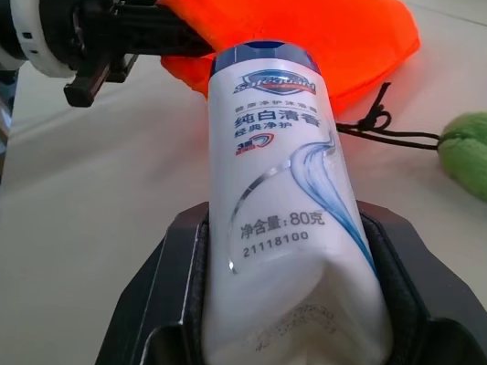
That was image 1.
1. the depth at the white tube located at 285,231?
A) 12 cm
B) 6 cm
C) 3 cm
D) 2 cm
B
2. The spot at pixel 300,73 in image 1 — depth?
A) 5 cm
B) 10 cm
B
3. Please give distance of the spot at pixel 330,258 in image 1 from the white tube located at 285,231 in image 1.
1 cm
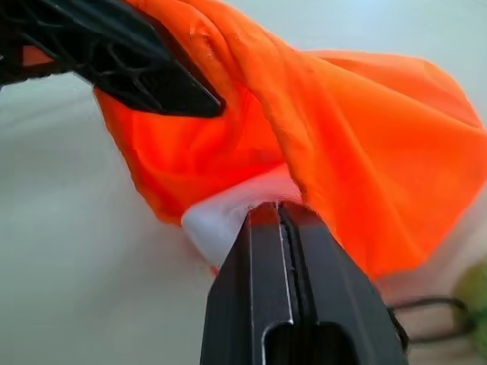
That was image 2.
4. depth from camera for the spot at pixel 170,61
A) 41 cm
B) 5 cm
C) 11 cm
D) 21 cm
C
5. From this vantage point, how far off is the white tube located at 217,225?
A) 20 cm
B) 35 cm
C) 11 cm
C
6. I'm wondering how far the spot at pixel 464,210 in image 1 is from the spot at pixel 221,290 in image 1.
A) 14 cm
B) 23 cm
A
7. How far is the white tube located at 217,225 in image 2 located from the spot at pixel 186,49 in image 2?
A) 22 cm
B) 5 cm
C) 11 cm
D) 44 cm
B
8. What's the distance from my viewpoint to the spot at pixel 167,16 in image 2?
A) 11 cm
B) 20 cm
A
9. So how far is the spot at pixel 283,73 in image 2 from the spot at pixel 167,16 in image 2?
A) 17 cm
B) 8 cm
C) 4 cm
C
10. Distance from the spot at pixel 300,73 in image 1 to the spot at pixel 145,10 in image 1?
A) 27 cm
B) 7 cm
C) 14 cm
C
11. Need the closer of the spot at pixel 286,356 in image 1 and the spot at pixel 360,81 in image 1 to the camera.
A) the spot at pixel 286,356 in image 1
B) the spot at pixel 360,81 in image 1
A
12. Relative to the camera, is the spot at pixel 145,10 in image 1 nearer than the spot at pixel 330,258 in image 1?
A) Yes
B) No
B
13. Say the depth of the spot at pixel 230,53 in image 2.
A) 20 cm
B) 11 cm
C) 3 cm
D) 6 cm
B
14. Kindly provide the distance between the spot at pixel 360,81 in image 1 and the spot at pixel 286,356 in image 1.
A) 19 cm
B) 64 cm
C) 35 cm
A
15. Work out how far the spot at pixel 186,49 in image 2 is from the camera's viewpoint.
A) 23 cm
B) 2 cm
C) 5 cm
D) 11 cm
D
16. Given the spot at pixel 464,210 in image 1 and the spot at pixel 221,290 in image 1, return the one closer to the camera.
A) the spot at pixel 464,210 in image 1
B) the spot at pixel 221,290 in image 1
B
